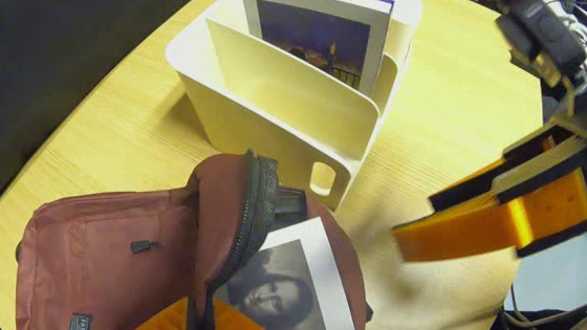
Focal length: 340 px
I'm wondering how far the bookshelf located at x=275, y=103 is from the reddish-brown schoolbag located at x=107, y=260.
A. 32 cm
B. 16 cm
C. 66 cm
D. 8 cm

A.

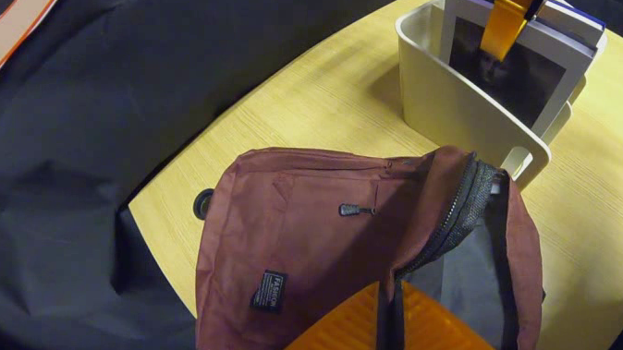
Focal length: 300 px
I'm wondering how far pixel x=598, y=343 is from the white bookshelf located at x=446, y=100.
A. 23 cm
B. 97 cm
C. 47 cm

C.

